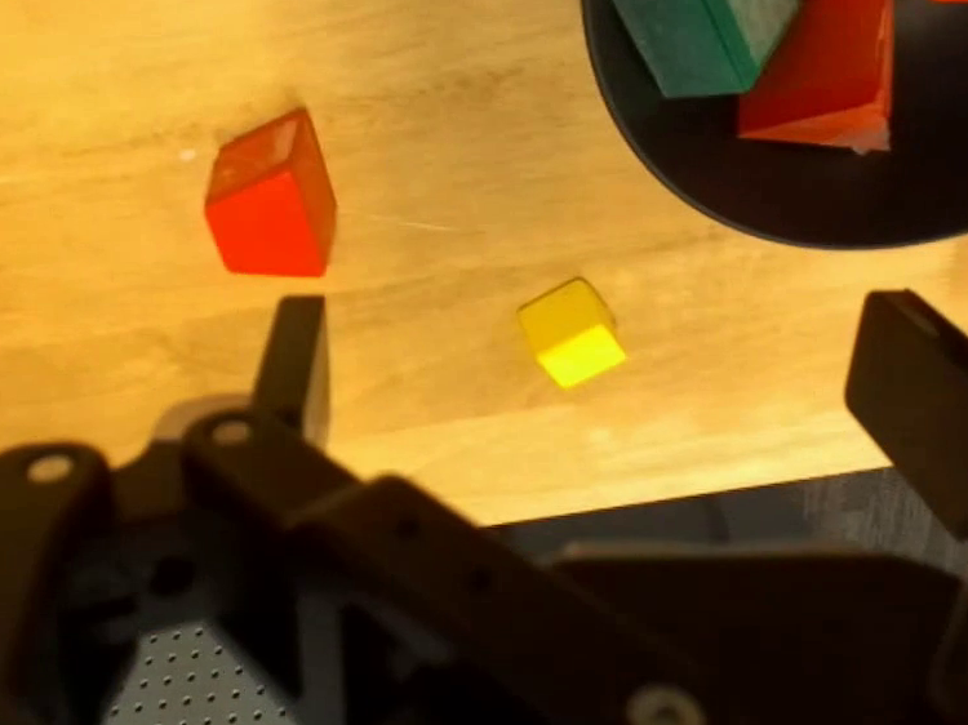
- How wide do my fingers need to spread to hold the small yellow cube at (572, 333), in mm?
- 31 millimetres
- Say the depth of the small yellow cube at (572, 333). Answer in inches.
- 12.8 inches
